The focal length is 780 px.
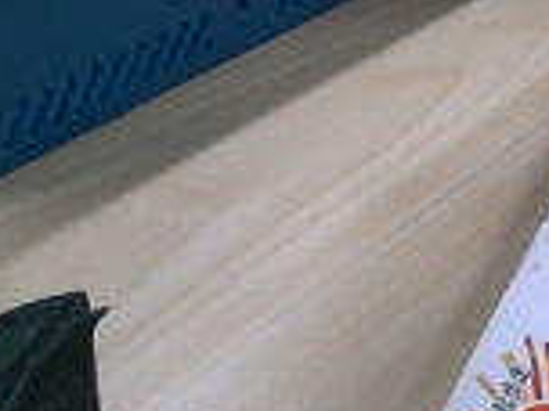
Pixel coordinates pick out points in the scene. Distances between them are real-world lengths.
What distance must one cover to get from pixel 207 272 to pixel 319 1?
95mm

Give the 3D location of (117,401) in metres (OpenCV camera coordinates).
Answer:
(-0.032, 0.040, 0.159)

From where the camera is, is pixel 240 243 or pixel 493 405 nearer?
pixel 493 405

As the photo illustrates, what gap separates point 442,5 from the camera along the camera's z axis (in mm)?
245

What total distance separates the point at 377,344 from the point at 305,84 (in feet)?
0.27

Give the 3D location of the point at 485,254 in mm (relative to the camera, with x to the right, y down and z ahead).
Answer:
(51, 12, 188)

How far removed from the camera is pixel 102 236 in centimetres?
18.4

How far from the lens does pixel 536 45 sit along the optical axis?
0.776ft

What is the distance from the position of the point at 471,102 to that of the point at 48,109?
0.368 ft

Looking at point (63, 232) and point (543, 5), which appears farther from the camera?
point (543, 5)

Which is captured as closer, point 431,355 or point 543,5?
point 431,355

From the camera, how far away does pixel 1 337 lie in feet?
0.28

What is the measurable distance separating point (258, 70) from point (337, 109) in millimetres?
26

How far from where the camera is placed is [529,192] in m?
0.20

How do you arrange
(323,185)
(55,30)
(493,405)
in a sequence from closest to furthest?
(493,405), (55,30), (323,185)

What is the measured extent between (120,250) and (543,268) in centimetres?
9.6

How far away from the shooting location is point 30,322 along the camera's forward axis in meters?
0.09

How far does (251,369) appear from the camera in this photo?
0.542 feet

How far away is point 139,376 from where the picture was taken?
0.535ft

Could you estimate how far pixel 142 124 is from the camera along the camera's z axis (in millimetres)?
206

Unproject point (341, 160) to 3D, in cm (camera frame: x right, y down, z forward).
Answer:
(1.7, -1.1, 20.3)

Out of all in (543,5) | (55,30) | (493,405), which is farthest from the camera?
(543,5)

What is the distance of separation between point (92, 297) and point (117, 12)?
0.213 feet
